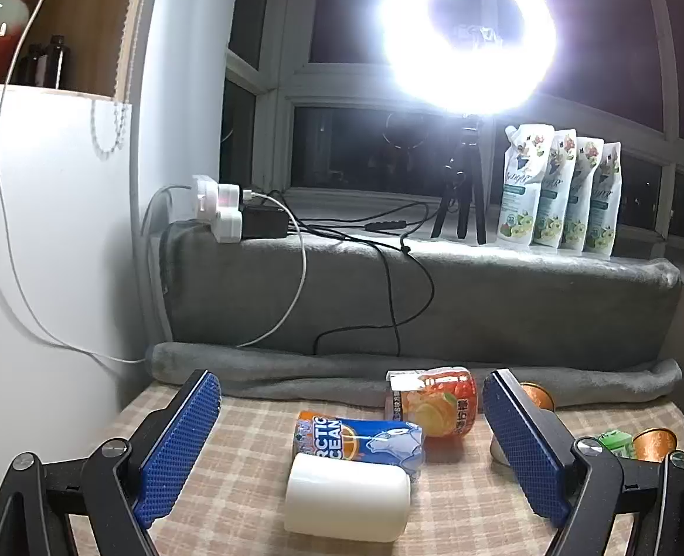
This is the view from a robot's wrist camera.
> which of the orange can at x=432, y=409 and the surface at x=507, y=169 does the camera see from farther away
The farther one is the surface at x=507, y=169.
> Given the white cylinder at x=347, y=497 and the blue can at x=359, y=441, return the one farther from the camera.
The farther one is the blue can.
> Taking 0.7 m as the threshold, is the surface at x=475, y=514 beyond it from the camera? (Y/N)
N.
> For this image, determine the depth of the surface at x=637, y=407. In m, please.
0.392 m.
> Determine the distance from the blue can at x=359, y=441 to the orange can at x=432, y=409. In m, please.
That's roughly 0.093 m.
> Depth difference? the surface at x=164, y=99 vs. the surface at x=117, y=39. In m, please.
Roughly 0.141 m farther from the camera.
> Give me the range from the camera to the surface at x=169, y=31. In m, please.
0.432 m.
